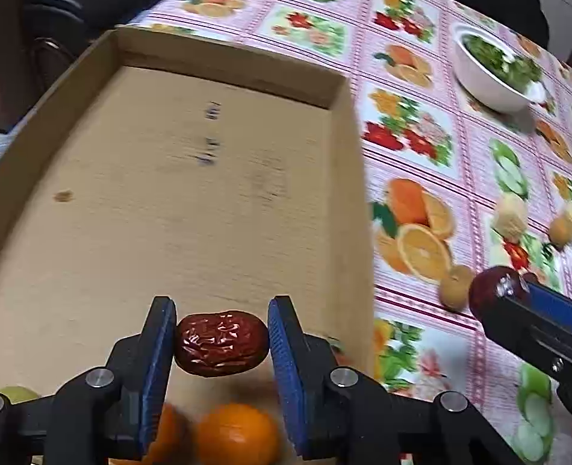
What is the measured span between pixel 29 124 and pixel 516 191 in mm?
418

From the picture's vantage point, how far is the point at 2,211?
0.548 ft

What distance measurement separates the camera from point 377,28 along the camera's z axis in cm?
43.1

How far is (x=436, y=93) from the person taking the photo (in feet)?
1.25

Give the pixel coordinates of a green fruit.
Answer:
(18, 395)

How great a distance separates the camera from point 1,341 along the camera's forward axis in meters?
0.14

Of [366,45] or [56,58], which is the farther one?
[56,58]

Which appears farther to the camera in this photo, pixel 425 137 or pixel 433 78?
pixel 433 78

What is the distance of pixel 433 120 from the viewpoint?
1.140ft

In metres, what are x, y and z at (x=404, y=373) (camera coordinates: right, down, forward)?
(0.071, 0.081, 0.197)

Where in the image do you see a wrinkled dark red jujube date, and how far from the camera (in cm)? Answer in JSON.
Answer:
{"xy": [221, 342], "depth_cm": 12.0}

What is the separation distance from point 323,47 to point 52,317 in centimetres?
37.0

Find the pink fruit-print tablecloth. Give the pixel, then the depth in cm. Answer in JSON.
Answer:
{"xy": [420, 70], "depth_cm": 40.6}

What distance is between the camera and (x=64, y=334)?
0.16m

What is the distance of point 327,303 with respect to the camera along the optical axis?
0.674 feet

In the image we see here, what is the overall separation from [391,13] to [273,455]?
527mm

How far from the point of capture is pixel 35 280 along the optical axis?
16.6 cm

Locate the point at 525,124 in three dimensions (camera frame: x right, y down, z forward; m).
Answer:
(0.327, -0.134, 0.407)

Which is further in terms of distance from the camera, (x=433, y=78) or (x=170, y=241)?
(x=433, y=78)

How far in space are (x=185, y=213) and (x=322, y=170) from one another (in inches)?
4.16
